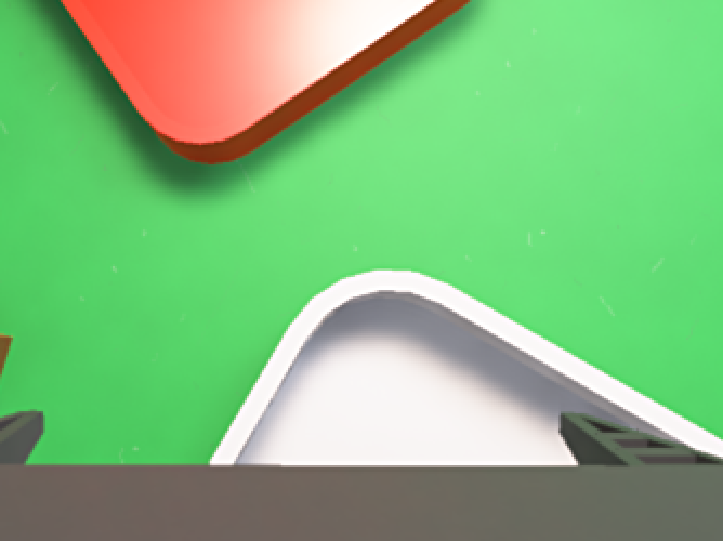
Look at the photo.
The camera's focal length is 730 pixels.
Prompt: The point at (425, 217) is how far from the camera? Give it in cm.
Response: 27.7

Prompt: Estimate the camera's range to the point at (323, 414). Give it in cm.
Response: 26.3

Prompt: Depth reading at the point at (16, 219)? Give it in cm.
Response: 27.0

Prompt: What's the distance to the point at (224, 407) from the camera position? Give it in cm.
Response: 26.5

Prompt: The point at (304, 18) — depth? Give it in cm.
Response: 28.2

